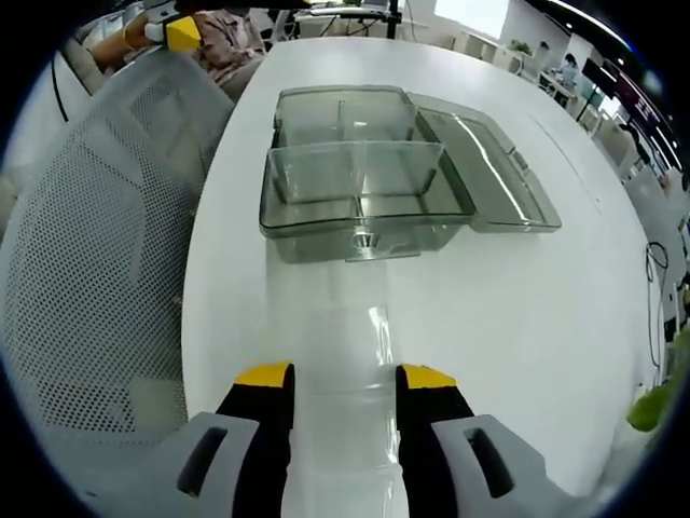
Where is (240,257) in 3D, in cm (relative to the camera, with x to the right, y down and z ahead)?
(-7.2, -0.5, 14.6)

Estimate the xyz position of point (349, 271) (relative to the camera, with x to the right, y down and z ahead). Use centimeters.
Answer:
(0.3, 0.4, 14.4)

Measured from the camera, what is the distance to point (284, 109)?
0.518 ft

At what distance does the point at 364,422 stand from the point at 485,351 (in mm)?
89

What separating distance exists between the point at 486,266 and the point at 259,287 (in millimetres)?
161

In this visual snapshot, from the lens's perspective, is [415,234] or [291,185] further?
[291,185]

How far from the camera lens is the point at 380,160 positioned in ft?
0.44

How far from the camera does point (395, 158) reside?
13.2 cm

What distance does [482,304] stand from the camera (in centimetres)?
13.5

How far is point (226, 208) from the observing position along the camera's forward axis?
16.3cm

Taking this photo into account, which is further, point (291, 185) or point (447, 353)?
point (291, 185)

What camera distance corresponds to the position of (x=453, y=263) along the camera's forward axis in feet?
0.48

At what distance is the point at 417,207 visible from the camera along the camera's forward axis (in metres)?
0.16

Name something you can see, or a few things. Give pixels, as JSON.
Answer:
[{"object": "clear divider", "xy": [346, 410]}]

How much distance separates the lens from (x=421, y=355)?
0.404ft

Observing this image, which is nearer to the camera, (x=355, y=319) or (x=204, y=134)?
(x=355, y=319)

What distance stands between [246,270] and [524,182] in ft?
0.79

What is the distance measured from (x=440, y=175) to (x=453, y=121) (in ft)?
0.34
